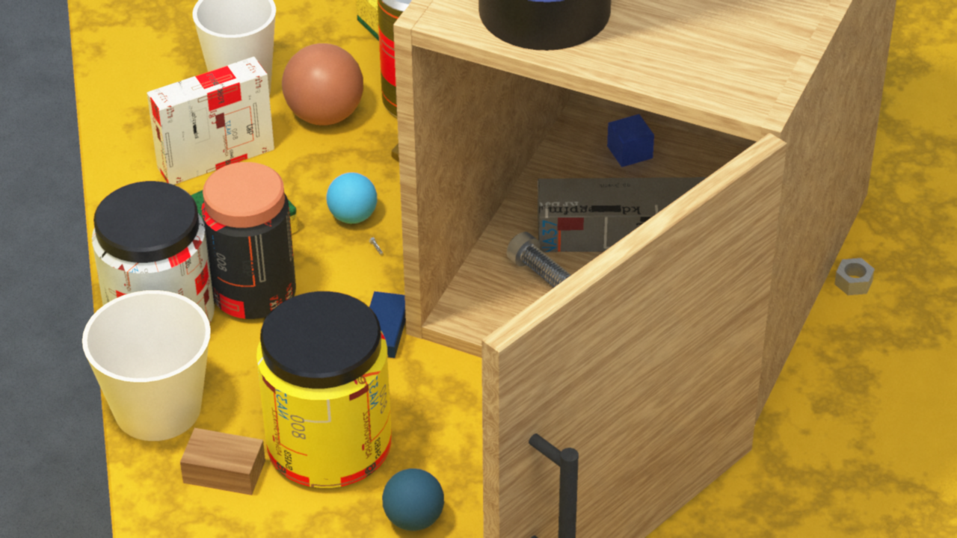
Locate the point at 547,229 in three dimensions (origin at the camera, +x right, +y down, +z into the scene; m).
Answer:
(0.053, -0.030, 1.749)

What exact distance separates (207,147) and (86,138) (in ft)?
0.382

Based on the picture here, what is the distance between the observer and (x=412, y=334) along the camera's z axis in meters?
1.720

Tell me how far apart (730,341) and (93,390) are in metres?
1.567

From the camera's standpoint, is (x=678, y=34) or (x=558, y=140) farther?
(x=558, y=140)

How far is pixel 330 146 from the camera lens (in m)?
1.876

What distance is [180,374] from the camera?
159.5 cm

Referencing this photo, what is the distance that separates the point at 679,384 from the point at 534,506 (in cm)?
13.6

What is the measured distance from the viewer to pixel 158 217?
5.447ft

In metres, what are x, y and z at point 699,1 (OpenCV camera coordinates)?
(0.147, -0.178, 1.534)

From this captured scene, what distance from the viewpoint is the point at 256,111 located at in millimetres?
1836

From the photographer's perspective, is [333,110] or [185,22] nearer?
[333,110]

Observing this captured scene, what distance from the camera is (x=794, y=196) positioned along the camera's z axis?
1543mm

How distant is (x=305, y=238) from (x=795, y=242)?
40.9cm

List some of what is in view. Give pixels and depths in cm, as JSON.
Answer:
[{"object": "ball", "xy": [413, 499], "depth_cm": 155.9}]

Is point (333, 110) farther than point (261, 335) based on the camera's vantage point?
Yes

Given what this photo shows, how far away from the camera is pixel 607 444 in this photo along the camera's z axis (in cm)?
146.4

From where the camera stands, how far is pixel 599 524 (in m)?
1.515
